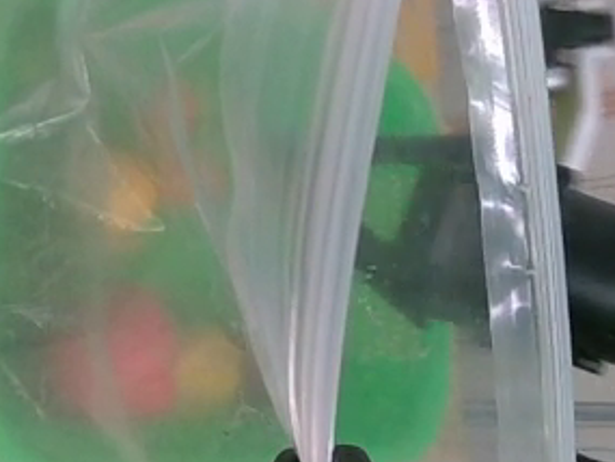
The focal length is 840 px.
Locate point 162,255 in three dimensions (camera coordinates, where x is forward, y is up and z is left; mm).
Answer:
(359, -10, 61)

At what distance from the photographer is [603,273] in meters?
0.29

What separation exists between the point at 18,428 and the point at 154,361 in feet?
0.20

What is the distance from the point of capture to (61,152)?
1.143 feet

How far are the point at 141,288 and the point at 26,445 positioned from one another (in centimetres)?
7.8

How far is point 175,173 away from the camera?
0.35m

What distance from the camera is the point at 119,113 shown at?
35.2 cm

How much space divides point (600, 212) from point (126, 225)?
0.622 feet

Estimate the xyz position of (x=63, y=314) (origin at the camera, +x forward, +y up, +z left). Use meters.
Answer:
(0.351, -0.034, 0.101)

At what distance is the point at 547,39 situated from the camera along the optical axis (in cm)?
29.1

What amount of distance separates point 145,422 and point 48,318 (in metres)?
0.06

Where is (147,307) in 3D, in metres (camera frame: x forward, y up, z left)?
(0.361, -0.032, 0.068)

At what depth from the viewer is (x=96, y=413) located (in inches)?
14.08

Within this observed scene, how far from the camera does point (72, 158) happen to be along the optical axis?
0.35 metres

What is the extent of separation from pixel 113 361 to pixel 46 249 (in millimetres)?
55

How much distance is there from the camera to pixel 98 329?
1.167ft

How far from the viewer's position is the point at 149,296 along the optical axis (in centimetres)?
36.0
